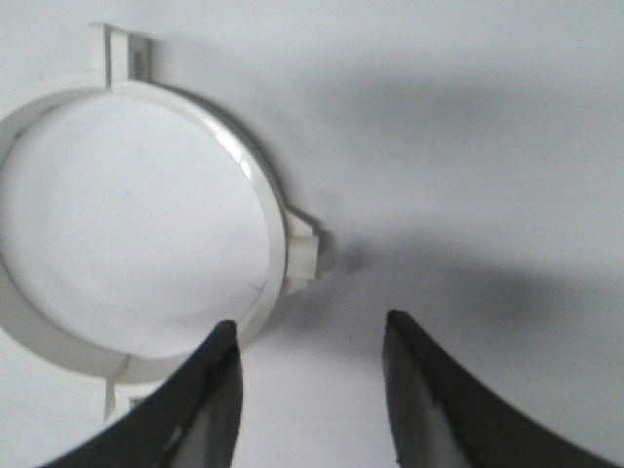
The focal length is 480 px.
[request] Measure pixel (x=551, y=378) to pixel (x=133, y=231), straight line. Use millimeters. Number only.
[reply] 179
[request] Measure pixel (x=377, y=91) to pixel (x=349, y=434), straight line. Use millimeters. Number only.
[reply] 143
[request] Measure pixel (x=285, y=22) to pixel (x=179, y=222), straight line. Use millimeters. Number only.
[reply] 85
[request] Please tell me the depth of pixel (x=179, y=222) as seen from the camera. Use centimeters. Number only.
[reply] 19.0
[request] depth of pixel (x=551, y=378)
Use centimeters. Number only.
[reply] 19.9
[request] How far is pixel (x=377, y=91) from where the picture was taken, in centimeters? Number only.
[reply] 17.8
